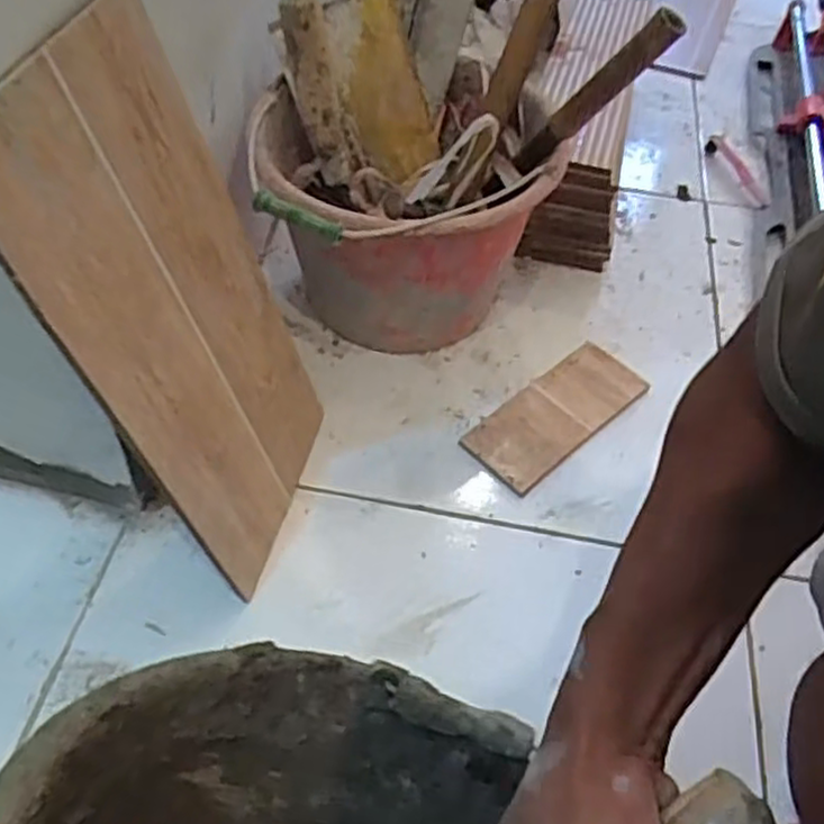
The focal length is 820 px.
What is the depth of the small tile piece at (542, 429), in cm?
76.1
